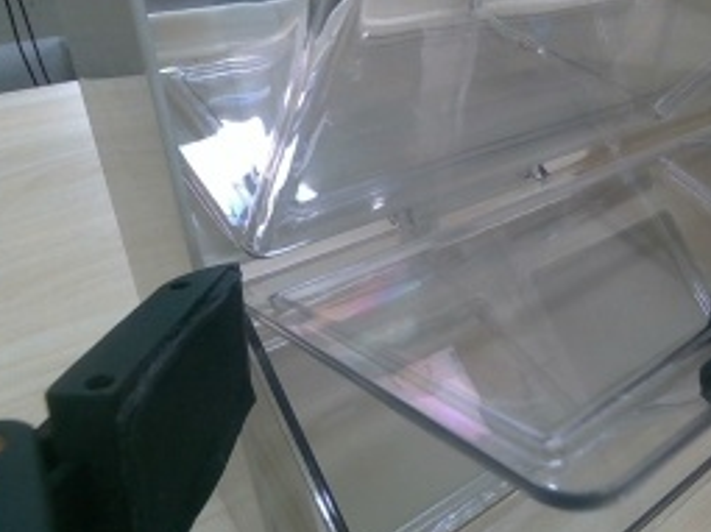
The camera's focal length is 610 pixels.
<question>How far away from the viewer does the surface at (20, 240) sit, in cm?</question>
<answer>30.9</answer>
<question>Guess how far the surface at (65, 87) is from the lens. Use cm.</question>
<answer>42.0</answer>
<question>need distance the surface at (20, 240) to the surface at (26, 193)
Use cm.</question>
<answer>4.0</answer>
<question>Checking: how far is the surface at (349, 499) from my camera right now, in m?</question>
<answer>0.216</answer>
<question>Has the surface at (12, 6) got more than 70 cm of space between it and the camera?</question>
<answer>yes</answer>
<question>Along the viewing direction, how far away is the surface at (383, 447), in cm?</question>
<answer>23.1</answer>
